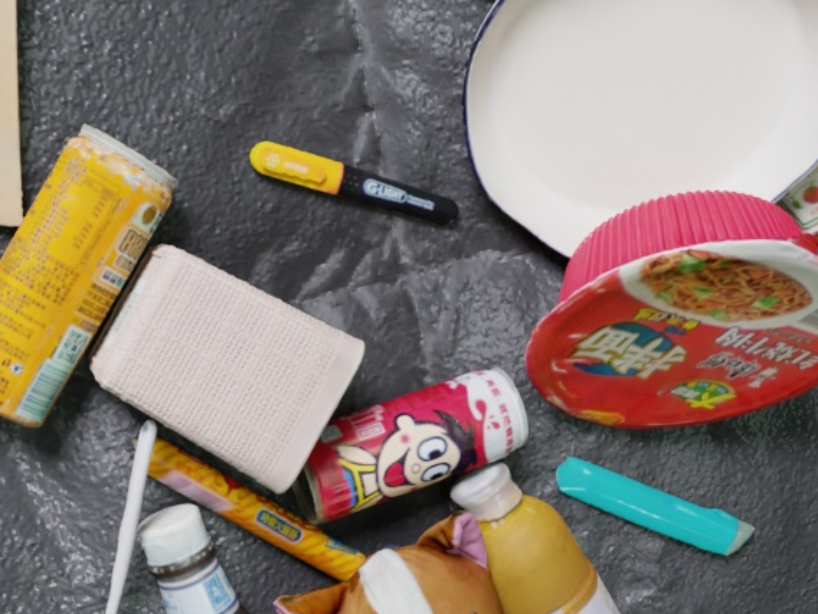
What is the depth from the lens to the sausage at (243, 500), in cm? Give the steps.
Edge pixels: (151, 454), (356, 570)
Real span across the view ≈ 13.3 cm
Span in pixels = √((356 − 151)² + (570 − 454)²) = 236 px
Focal length ≈ 1320 px
Distance from the camera = focal length × real span ÷ span in pixels = 1320 × 13.3 ÷ 236 = 74.4 cm
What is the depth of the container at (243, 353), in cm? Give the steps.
Edge pixels: (122, 304), (329, 421)
Real span across the view ≈ 12.4 cm
Span in pixels = √((329 − 122)² + (421 − 304)²) = 238 px
Distance from the camera = focal length × real span ÷ span in pixels = 1320 × 12.4 ÷ 238 = 68.8 cm
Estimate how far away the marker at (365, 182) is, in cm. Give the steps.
Edge pixels: (248, 154), (458, 213)
Real span across the view ≈ 12.1 cm
Span in pixels = √((458 − 248)² + (213 − 154)²) = 218 px
Distance from the camera = focal length × real span ÷ span in pixels = 1320 × 12.1 ÷ 218 = 73.3 cm
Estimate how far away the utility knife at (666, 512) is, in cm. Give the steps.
Edge pixels: (555, 473), (745, 543)
Real span across the view ≈ 12.9 cm
Span in pixels = √((745 − 555)² + (543 − 473)²) = 202 px
Distance from the camera = focal length × real span ÷ span in pixels = 1320 × 12.9 ÷ 202 = 84.3 cm
